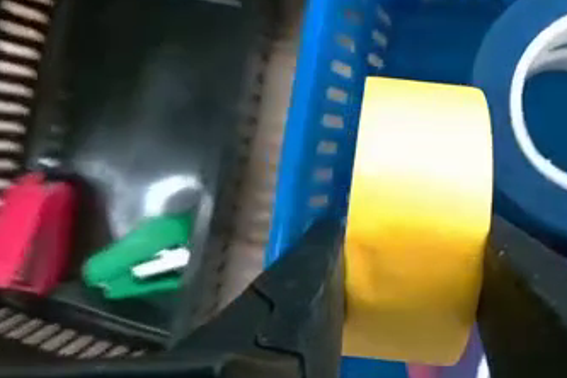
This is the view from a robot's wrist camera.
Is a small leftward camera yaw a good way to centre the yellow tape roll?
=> no
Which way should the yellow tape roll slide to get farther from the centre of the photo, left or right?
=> right
